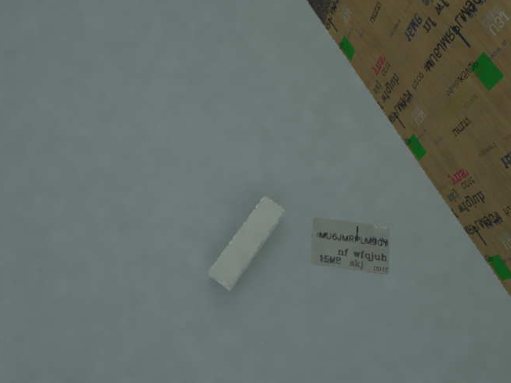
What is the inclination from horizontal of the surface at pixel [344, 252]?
0°
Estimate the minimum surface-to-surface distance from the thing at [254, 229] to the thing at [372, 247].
3.5 cm
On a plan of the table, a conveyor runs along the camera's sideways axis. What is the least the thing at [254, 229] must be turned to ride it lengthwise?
55°
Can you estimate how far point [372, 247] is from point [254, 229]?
13.7 cm
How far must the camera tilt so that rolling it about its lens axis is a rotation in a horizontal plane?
19°
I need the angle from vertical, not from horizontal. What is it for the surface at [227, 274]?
90°
